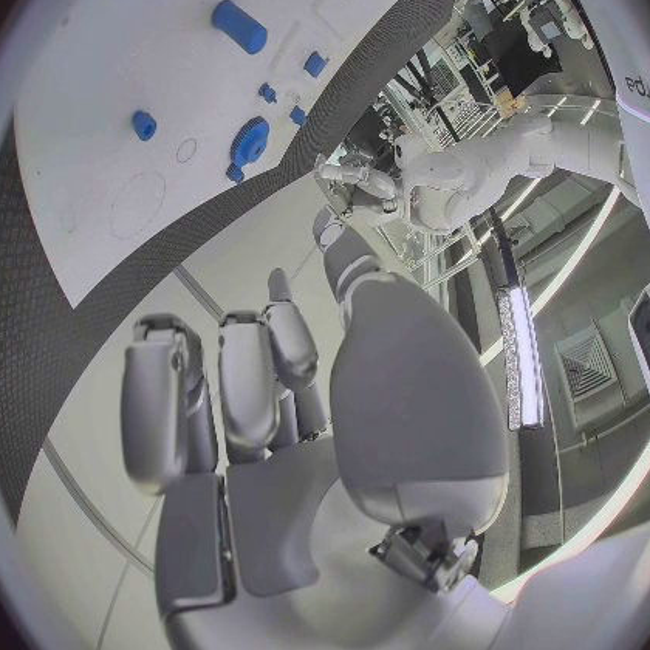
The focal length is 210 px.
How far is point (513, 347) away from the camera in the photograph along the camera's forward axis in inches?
19.46

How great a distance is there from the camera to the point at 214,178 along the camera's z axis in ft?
0.778

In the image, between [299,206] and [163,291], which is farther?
[299,206]

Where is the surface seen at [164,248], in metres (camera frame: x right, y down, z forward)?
(-0.231, -0.085, 0.242)

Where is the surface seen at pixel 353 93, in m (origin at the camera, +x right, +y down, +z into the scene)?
(0.064, -0.443, 0.377)

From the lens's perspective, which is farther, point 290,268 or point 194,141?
point 290,268

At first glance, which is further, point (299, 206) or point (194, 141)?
point (299, 206)

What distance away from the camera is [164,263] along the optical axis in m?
0.271

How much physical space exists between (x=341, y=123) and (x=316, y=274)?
3.118 ft

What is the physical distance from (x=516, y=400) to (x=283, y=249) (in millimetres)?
1293

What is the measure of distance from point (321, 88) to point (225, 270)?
0.996 metres

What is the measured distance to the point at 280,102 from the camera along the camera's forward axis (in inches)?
8.67

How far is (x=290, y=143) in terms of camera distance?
1.161 feet

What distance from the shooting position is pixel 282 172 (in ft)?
1.508

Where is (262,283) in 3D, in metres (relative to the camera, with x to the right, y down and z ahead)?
(-0.375, -0.194, 1.212)

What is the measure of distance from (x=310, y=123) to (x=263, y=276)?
0.931m

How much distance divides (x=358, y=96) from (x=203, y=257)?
3.207 ft

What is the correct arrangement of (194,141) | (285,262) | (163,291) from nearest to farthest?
(194,141) < (163,291) < (285,262)

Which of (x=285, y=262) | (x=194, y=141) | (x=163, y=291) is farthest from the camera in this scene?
(x=285, y=262)

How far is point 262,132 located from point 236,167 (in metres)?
0.054

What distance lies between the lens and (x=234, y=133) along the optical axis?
0.199 m

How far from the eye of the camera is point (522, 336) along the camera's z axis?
0.478 metres

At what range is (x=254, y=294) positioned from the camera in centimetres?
119.0
